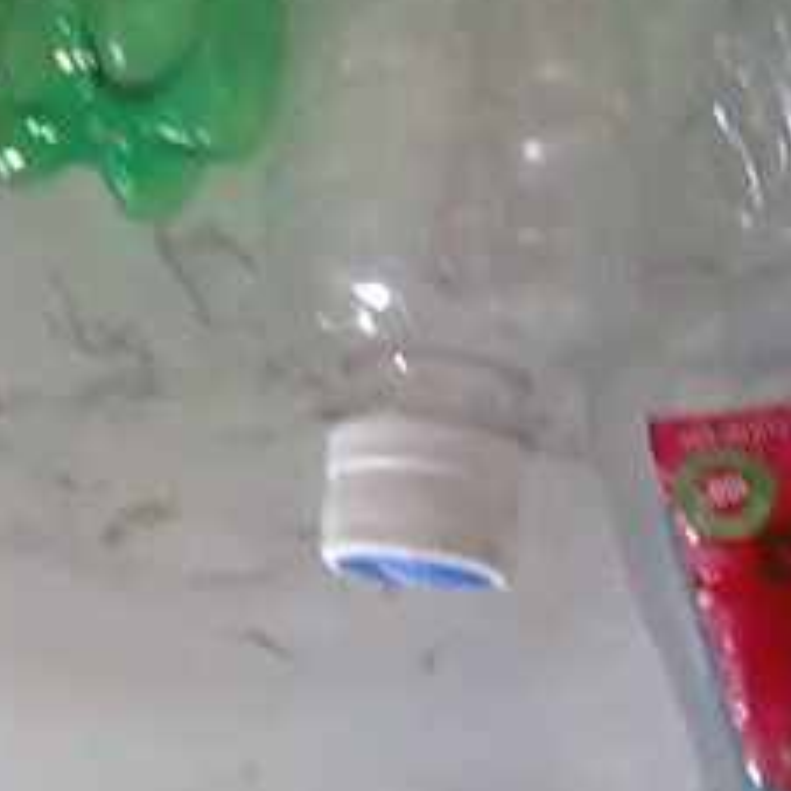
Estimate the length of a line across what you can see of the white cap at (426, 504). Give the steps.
True size ≈ 2.8 cm
Opposite edges: (327, 490), (514, 518)
Apparent size = √((514 - 327)² + (518 - 490)²) = 189 px
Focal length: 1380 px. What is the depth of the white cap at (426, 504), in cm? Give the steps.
Depth = focal length × true size / apparent size = 1380 × 2.8 / 189 = 20.4 cm
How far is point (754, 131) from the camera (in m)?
0.214
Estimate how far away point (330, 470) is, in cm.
21.6
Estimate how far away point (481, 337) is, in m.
0.226
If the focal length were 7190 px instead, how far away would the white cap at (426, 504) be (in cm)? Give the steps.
Depth = focal length × true size / apparent size = 7190 × 2.8 / 189 = 106.5 cm
